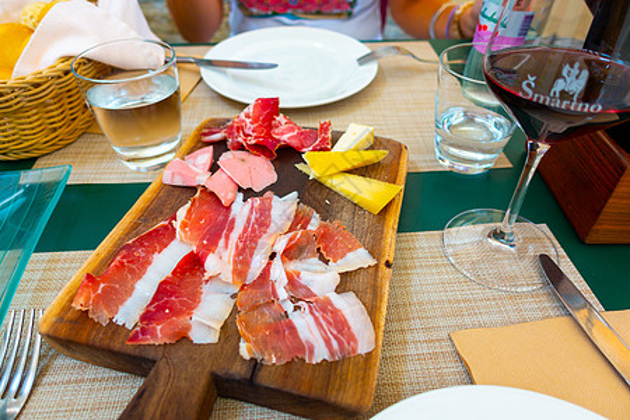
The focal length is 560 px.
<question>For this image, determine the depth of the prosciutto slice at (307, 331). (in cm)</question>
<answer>Depth: 41.2 cm.</answer>
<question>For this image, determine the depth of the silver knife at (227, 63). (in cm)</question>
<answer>Depth: 69.2 cm.</answer>
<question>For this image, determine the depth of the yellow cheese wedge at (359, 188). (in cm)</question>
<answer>Depth: 51.9 cm.</answer>
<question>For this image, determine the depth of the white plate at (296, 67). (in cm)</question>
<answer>Depth: 71.8 cm.</answer>
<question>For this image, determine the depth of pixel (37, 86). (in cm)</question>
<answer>Depth: 53.1 cm.</answer>
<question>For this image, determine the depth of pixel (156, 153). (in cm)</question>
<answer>Depth: 57.5 cm.</answer>
